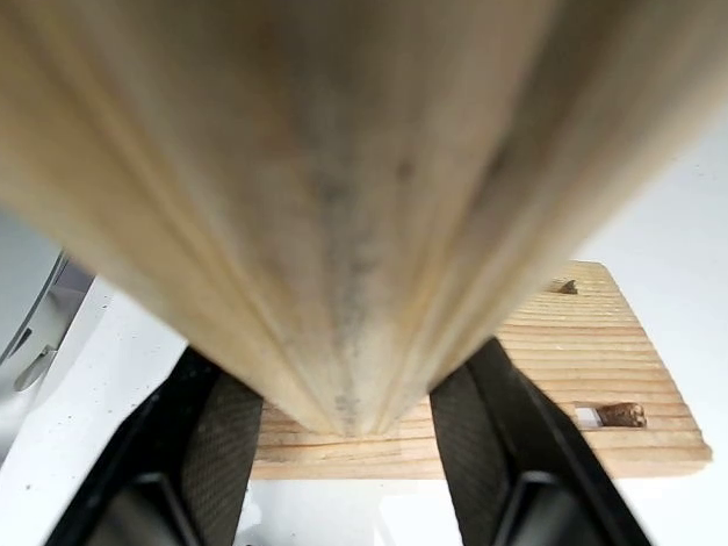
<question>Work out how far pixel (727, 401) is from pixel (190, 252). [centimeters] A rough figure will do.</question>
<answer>I get 32 cm.</answer>
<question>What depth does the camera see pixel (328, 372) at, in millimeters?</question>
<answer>Estimated at 67 mm.</answer>
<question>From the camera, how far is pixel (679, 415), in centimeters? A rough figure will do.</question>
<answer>16 cm.</answer>
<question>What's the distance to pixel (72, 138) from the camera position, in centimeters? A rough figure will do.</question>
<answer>4 cm from the camera.</answer>
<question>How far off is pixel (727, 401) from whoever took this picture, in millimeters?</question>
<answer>About 219 mm.</answer>
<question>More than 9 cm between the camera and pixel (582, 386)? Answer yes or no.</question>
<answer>Yes.</answer>
